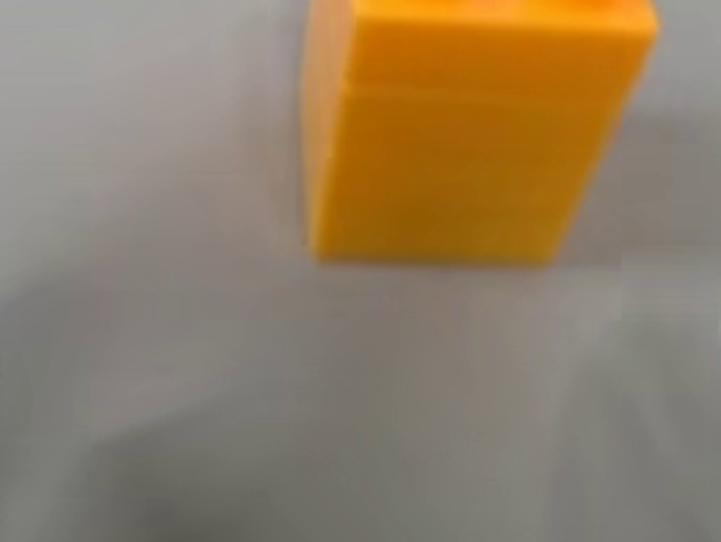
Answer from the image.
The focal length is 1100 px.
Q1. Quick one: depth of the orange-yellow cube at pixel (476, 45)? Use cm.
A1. Its depth is about 11.5 cm.

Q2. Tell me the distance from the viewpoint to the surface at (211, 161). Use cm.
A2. That's 14.7 cm.

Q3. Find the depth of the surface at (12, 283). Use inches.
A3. The surface at (12, 283) sits about 5.1 in away.

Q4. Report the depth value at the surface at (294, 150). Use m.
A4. Maybe 0.150 m.

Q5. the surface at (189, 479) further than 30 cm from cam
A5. No.

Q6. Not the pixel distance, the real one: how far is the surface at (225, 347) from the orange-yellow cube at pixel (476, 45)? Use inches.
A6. Best guess: 1.8 in.

